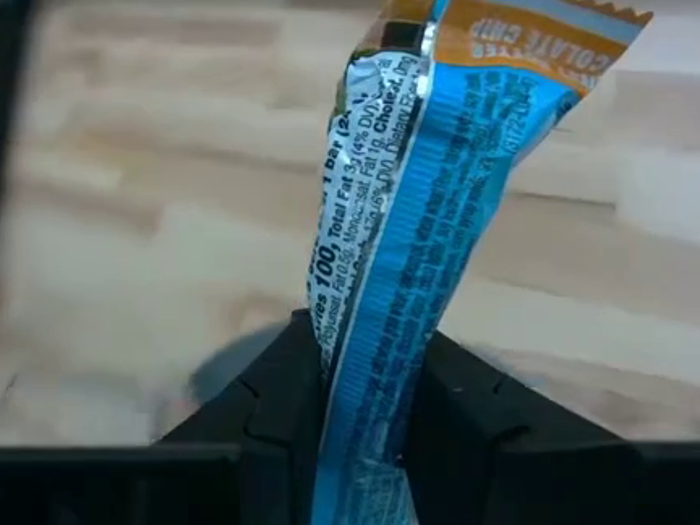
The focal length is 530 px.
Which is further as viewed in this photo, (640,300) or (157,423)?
(157,423)

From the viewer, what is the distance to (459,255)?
0.081 metres

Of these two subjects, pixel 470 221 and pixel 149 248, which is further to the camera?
pixel 149 248

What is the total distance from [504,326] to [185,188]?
0.843 feet

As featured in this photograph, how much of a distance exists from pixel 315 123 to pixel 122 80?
194mm

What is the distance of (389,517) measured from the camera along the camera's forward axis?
96 mm

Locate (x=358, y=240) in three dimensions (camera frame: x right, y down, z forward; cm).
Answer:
(0.1, -0.3, 8.1)

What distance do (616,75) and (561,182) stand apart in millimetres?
65

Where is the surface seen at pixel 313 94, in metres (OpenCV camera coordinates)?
(-0.026, -0.119, 0.369)

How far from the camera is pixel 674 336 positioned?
287 millimetres

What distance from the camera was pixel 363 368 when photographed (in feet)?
0.276

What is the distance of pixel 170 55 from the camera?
16.44 inches

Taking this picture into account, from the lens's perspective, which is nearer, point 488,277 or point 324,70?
point 488,277

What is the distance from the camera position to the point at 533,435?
0.062 meters

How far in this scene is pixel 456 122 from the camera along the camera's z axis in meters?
0.075

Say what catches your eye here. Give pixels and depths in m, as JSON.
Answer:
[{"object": "blue bar", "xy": [449, 170], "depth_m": 0.077}]

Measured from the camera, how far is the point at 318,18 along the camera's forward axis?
368mm

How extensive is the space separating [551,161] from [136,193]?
31.6 centimetres
